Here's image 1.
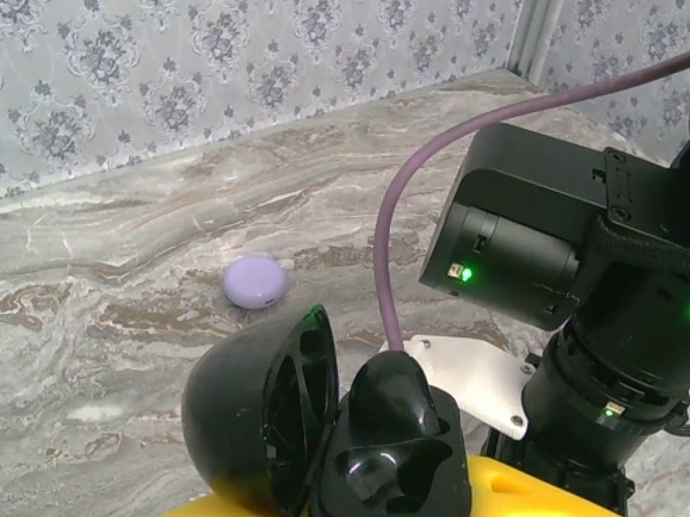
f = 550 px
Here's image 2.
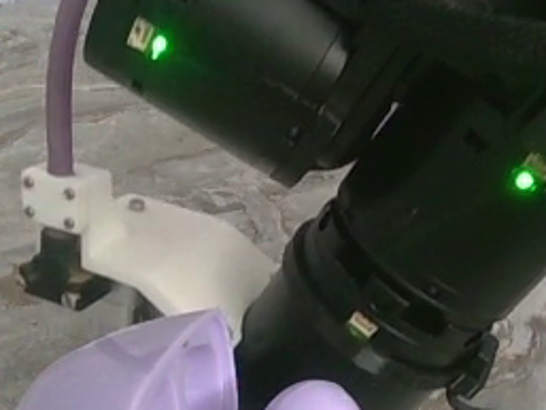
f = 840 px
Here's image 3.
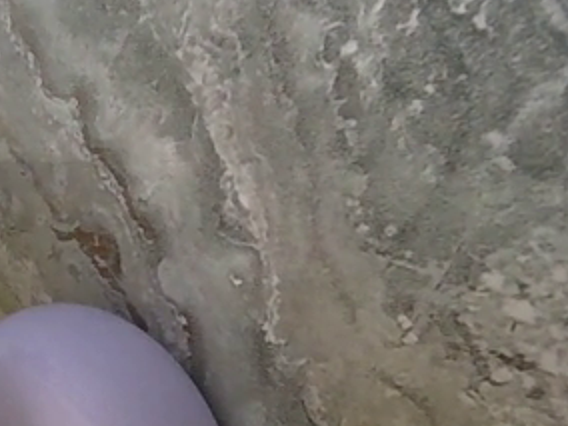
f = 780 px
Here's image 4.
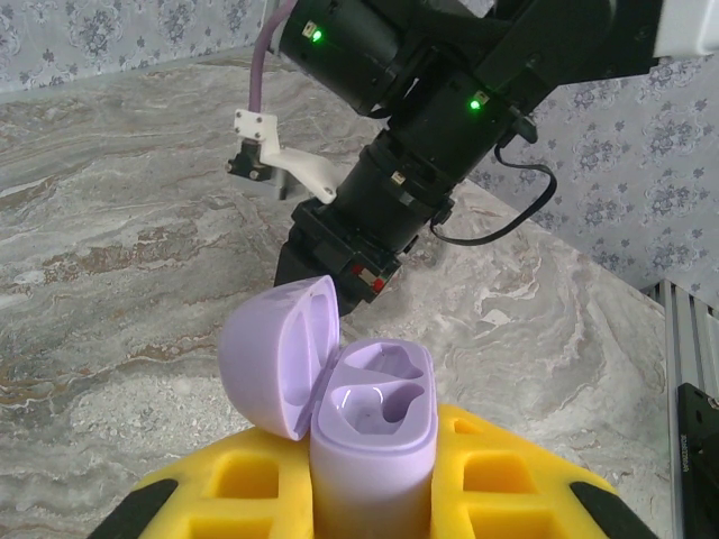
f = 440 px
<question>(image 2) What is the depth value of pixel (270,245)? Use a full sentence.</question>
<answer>The camera is separated from pixel (270,245) by 46.0 cm.</answer>
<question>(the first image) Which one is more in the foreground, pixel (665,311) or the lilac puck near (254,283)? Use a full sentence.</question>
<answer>Measured from the camera, the closer of pixel (665,311) and the lilac puck near (254,283) is pixel (665,311).</answer>
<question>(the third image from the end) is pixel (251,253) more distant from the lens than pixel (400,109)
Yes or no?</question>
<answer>yes</answer>
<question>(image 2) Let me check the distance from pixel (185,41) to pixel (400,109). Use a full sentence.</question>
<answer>The vector from pixel (185,41) to pixel (400,109) has a length of 5.4 cm.</answer>
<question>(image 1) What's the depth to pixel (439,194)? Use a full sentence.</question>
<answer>Pixel (439,194) sits 57.4 cm from the camera.</answer>
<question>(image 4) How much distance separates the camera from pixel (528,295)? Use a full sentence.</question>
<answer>The camera sees pixel (528,295) at a depth of 50.3 cm.</answer>
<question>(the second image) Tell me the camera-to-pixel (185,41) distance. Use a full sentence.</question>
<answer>Measured from the camera, pixel (185,41) is 18.6 cm away.</answer>
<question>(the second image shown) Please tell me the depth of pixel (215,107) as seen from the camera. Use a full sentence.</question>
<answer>From where the picture was taken, pixel (215,107) is about 19.3 cm away.</answer>
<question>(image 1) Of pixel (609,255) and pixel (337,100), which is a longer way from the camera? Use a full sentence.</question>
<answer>Out of pixel (609,255) and pixel (337,100), the one further from the camera is pixel (337,100).</answer>
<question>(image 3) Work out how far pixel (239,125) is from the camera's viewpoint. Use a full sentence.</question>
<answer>Pixel (239,125) lies at roughly 9.4 cm from the camera.</answer>
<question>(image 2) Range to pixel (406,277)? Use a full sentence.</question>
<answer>From the lens, pixel (406,277) is about 20.3 cm away.</answer>
